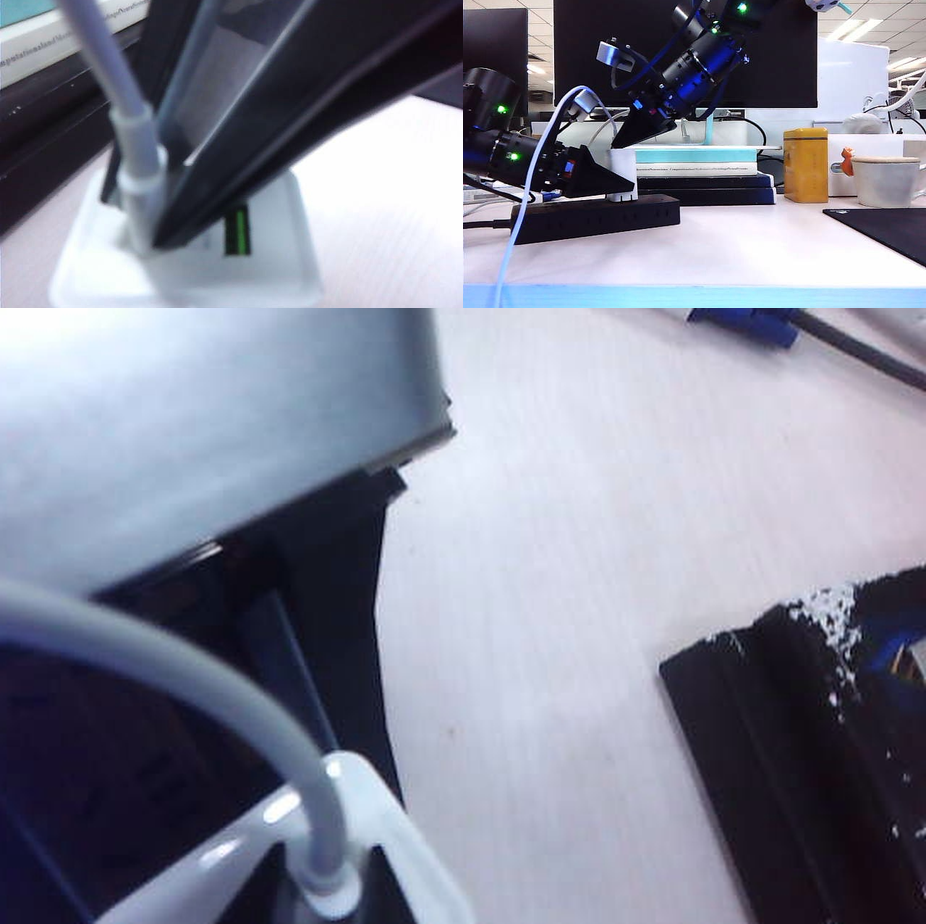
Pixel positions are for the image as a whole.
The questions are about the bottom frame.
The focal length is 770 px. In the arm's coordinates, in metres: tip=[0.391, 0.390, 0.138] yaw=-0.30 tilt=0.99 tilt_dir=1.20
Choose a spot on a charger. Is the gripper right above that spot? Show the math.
Charger: pixel (183, 907)
Where the gripper would land: (323, 867)
Offset right in the image ≈ -0.017 m
Offset up in the image ≈ -0.005 m
Image right, in the arm's axes = (cos(yaw), sin(yaw)) = (cos(-0.30), sin(-0.30)) = (0.955, -0.296)
Image up, in the arm's axes = (-sin(yaw), cos(yaw)) = (0.296, 0.955)
Move = offset right * image right + offset up * image up = -0.017 * (0.955, -0.296) + (-0.005) * (0.296, 0.955) = (-0.018, 0.000) m
New position = tip + move = (0.391, 0.390) + (-0.018, 0.000) = (0.373, 0.390) m
Length of the move = sqrt((-0.018)^2 + 0.000^2) = 0.018 m
Lined up (within 0.02 m)? 0.018 < 0.02, so yes
